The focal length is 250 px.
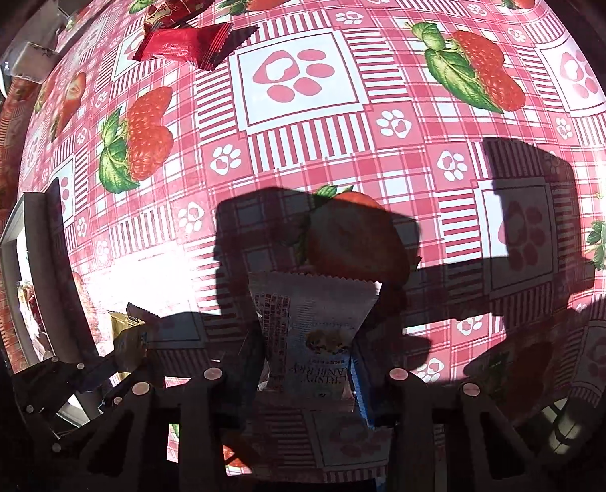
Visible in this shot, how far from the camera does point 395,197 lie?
133 millimetres

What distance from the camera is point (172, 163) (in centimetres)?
15.0

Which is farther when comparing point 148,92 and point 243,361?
point 148,92

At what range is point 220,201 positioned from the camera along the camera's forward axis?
14.8 cm

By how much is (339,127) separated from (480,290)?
0.134 meters

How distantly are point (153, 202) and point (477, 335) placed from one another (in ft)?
0.808

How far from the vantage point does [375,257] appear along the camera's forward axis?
0.137 meters

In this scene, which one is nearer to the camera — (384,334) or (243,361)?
(243,361)

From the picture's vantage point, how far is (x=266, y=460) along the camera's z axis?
0.528ft

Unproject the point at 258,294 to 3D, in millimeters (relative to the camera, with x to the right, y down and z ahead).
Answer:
(-20, 22, 108)

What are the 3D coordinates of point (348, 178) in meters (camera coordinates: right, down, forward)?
(0.025, -0.038, 0.135)

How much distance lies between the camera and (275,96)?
0.137 metres

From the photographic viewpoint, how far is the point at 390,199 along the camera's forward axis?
133mm

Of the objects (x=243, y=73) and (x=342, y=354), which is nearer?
(x=342, y=354)

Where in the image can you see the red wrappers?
[183, 45]

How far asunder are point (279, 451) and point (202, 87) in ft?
0.968

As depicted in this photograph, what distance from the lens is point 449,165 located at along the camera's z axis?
0.126m

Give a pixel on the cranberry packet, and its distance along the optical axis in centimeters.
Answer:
[312, 330], 10.4 centimeters

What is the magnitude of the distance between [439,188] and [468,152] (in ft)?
0.115
